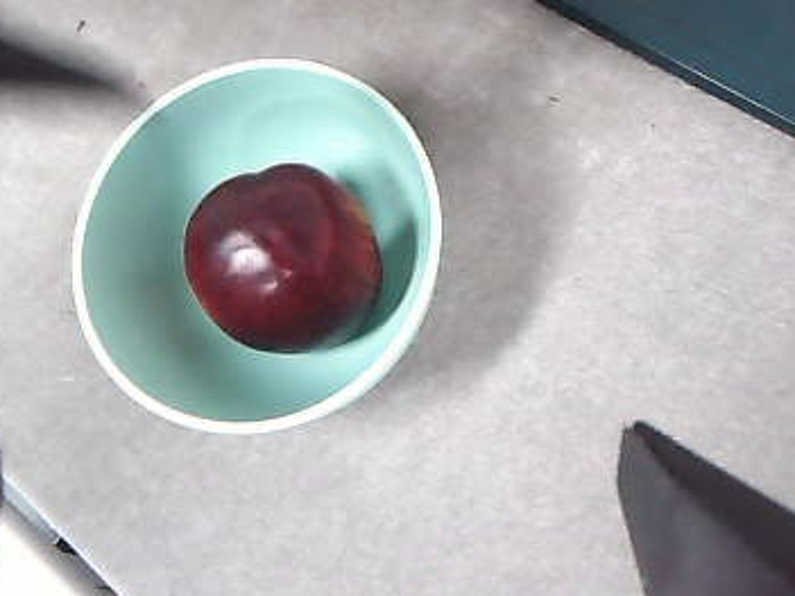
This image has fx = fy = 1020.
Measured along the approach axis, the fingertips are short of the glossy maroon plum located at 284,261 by 17.0 cm.
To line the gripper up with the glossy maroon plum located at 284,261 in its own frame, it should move 0.8 cm left and 4.9 cm down.
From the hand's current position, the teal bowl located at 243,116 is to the left.
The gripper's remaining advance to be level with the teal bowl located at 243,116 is 23.6 cm.
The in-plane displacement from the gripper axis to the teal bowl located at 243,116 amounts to 2.3 cm left and 2.4 cm down.
